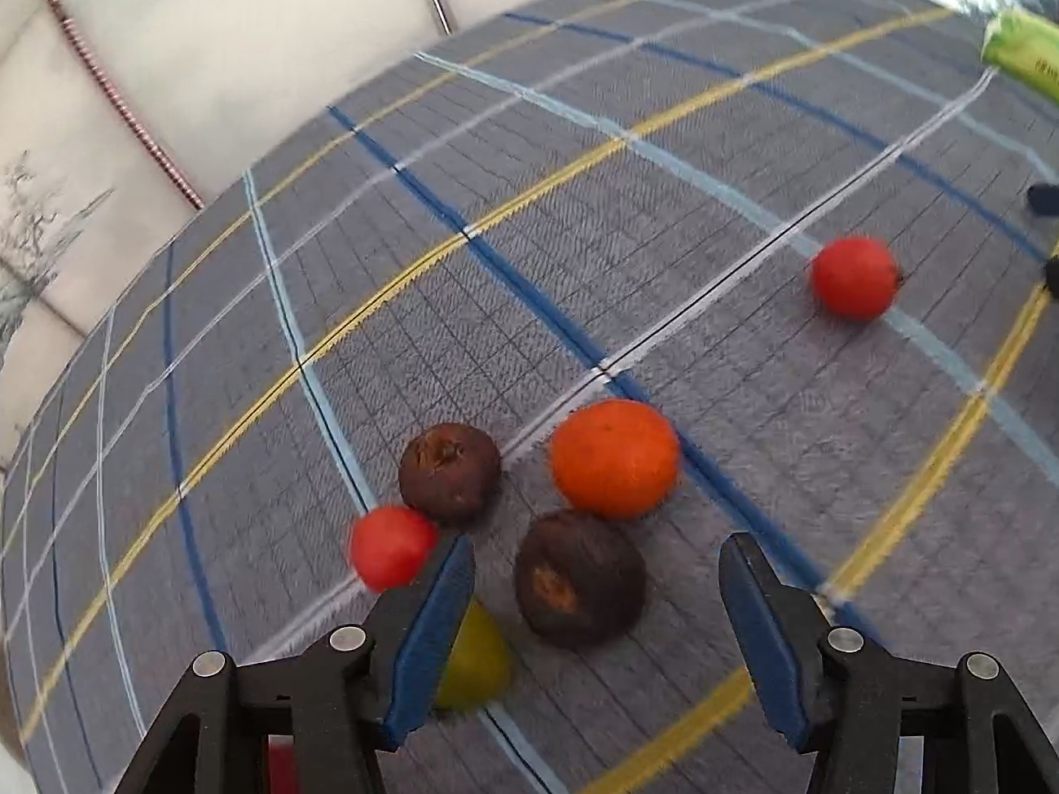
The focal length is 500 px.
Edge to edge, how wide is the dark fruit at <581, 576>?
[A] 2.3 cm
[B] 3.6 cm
B
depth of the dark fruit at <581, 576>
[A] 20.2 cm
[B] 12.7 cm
B
